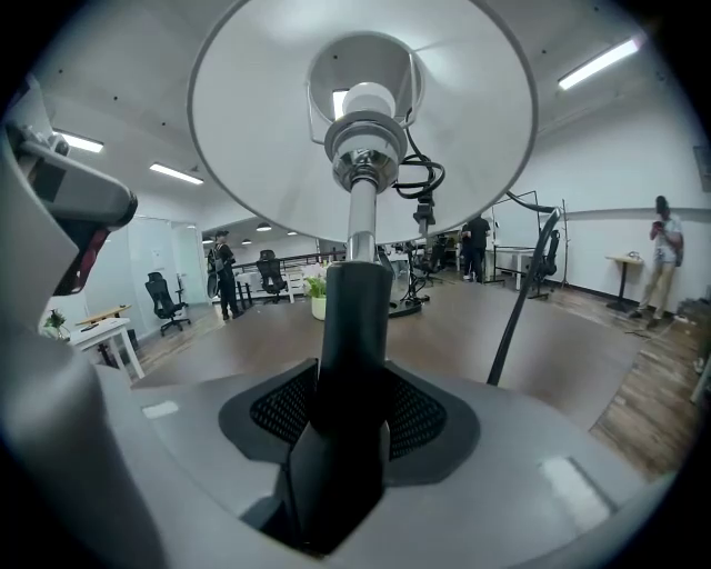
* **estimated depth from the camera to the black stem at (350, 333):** 87 millimetres.
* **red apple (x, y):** Red apple not visible.
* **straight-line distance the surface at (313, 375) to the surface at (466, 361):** 303 millimetres.
